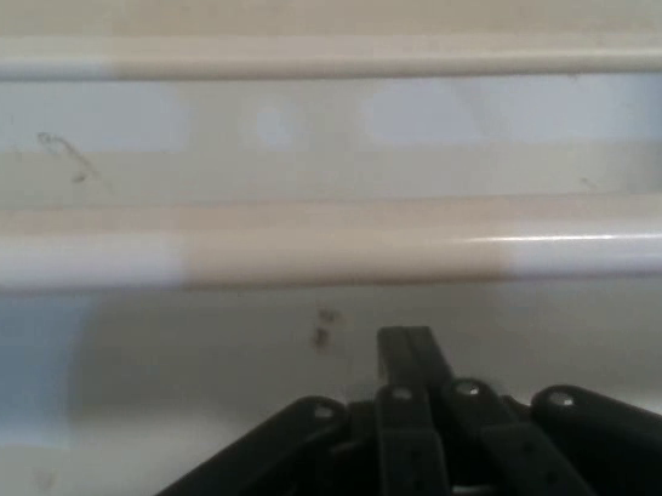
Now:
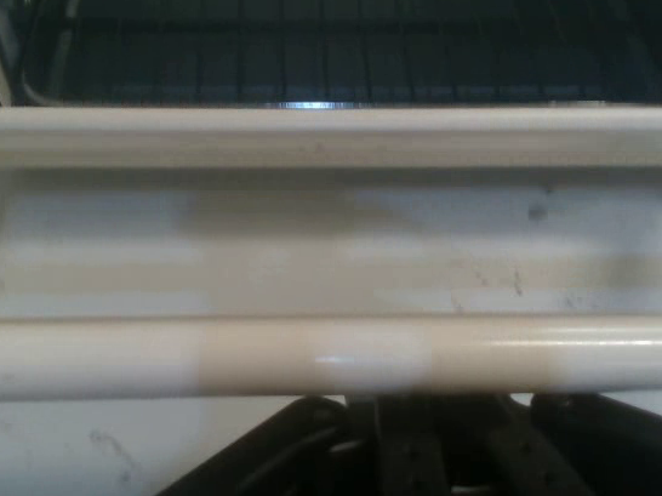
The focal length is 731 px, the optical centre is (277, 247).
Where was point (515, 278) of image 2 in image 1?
out of view
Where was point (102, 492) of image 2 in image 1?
[54, 197]
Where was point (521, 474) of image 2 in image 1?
on the gripper
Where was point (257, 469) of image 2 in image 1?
on the gripper
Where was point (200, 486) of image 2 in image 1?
on the gripper
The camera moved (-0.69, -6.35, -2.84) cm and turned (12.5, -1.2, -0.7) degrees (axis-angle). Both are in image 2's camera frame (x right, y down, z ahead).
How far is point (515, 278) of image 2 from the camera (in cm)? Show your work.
Same point in image 1: out of view, so can't triangulate
Depth by eye ≈ 38.8 cm
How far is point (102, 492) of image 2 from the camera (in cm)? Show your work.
Same point in image 1: (54, 197)
Lens distortion: small
Without the rotation = (54, 197) rotated by (-12.5, 1.2, 0.7) degrees = (69, 355)
Disparity in y = 355 - 492 = -137 px
Pixels from centre = 355 - 247 = 108 px
Depth = (focal length × move down - pixels from centre × move ahead) / disparity = (731 × (-6.35) - 108 × (-2.84)) / (-137) = (-4641.85 - (-306.72)) / (-137) = -4335.13 / (-137) = 31.6 cm
